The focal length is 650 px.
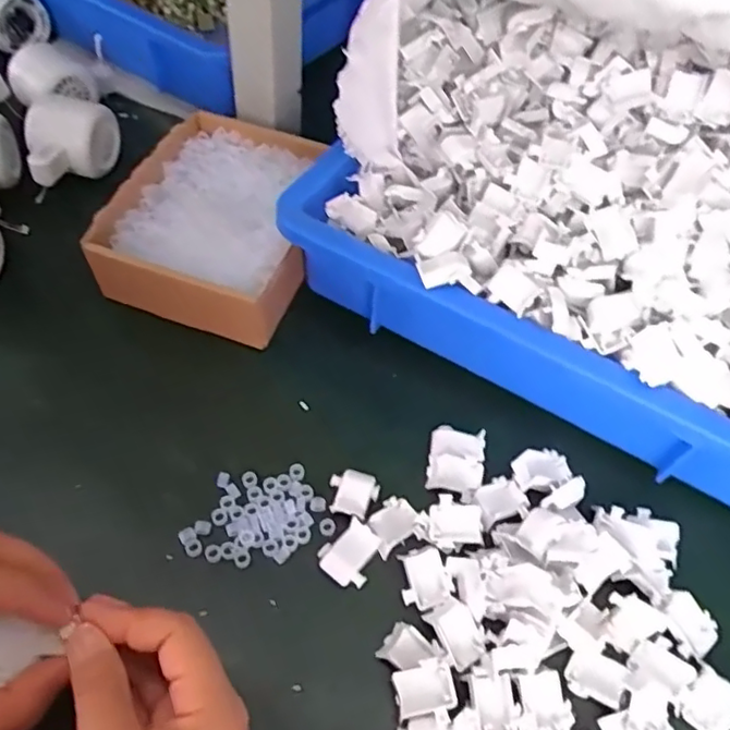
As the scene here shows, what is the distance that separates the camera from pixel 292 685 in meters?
0.336

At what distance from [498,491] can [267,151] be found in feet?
1.025

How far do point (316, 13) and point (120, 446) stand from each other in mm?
410

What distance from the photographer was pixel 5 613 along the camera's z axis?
0.272m

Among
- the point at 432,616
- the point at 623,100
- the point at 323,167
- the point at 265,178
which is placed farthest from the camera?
the point at 265,178

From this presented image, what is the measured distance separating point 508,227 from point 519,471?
0.152 meters

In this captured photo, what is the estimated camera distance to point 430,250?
397mm

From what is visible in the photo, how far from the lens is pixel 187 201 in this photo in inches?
19.36

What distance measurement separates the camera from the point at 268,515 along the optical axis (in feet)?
1.261

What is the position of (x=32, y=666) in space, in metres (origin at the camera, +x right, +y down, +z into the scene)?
(-0.145, 0.132, 0.284)

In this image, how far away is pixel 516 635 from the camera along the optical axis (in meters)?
0.329

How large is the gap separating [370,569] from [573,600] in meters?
0.111

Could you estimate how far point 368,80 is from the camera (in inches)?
17.06

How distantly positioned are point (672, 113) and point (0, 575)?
442 mm

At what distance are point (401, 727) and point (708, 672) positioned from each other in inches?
6.55

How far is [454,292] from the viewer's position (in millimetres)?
387

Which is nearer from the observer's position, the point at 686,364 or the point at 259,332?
the point at 686,364

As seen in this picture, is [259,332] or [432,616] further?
[259,332]

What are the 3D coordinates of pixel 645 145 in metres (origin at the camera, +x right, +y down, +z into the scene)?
(0.172, -0.135, 0.399)

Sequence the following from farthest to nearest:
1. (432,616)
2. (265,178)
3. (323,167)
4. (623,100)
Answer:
(265,178), (323,167), (623,100), (432,616)

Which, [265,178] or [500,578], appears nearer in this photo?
[500,578]

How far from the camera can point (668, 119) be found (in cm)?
40.7

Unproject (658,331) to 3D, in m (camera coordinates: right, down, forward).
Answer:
(0.161, -0.018, 0.356)
